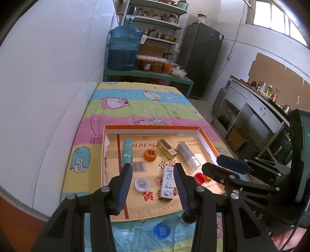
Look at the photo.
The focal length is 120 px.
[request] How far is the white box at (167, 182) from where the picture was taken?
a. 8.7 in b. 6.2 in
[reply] a
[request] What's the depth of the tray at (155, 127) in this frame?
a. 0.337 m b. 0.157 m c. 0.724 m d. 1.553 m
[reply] a
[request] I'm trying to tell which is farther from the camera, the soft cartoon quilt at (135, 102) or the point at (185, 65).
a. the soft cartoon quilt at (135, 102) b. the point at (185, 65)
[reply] b
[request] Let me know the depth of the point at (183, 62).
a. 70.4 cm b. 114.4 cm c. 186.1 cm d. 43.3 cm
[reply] c
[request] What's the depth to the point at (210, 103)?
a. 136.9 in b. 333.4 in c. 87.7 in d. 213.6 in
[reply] c
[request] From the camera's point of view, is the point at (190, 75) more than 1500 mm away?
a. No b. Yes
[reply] b
